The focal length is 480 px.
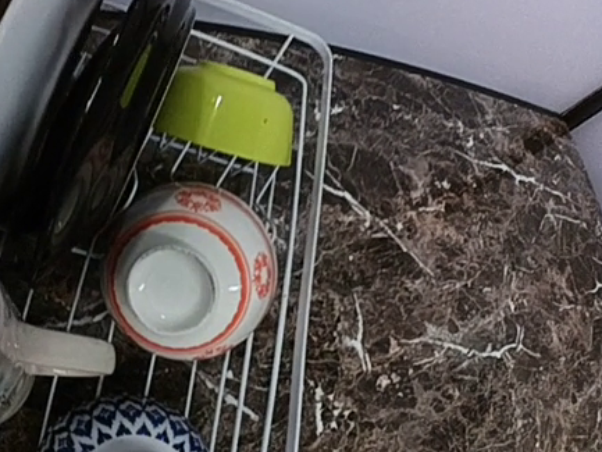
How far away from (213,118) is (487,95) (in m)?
0.562

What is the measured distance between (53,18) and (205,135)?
0.128 m

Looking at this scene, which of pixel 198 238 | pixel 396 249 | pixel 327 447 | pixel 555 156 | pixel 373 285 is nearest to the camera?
pixel 198 238

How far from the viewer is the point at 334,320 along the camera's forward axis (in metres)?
0.402

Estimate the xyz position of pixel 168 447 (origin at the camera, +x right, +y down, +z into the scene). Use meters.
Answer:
(-0.071, 0.122, 0.236)

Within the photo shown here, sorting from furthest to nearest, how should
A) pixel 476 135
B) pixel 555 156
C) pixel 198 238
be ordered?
pixel 555 156 → pixel 476 135 → pixel 198 238

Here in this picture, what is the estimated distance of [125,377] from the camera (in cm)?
30.3

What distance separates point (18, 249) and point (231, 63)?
0.281m

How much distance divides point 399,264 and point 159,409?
0.281 m

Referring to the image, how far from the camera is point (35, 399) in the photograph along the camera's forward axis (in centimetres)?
26.6

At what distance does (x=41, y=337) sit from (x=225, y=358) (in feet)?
0.568

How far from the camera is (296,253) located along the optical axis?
0.410 m

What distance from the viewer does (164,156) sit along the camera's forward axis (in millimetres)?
384

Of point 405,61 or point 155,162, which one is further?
point 405,61

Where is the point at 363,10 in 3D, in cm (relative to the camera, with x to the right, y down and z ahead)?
(8.0, -25.6, 53.0)

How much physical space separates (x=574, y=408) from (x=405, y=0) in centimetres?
55.3

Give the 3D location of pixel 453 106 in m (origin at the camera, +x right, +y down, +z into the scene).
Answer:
(0.215, -0.165, 0.631)

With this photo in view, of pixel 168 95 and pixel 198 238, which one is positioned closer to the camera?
pixel 198 238

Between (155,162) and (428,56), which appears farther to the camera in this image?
(428,56)

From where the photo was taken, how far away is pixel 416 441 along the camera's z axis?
0.395m

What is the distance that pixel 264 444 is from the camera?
0.328m

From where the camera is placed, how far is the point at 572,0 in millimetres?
559

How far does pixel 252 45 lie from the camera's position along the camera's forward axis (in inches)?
19.31
